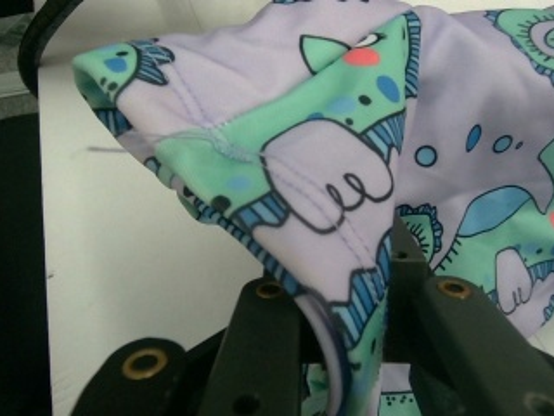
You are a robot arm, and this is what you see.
Distance, the spot at (x=146, y=260) to the spot at (x=373, y=123) (cm)? -> Around 13.4 cm.
Distance, the spot at (x=104, y=283) to the spot at (x=471, y=189) (cm)? -> Around 16.7 cm.
Distance, the spot at (x=196, y=375) to the spot at (x=305, y=149) (cm)? -> Around 4.8 cm.
Say the depth of the spot at (x=373, y=123). (in cm) -> Around 8.6 cm.
For this image, is the spot at (x=44, y=174) less than 33 cm away from the camera? -> Yes.
Which one is farther, camera-wise: the spot at (x=471, y=189) or the spot at (x=146, y=260)? -> The spot at (x=146, y=260).
Camera distance of the spot at (x=104, y=283) (cm)? -> Around 17.4 cm.
Guess how far the spot at (x=305, y=149) is from the lens. (in cm) -> Around 8.0 cm.
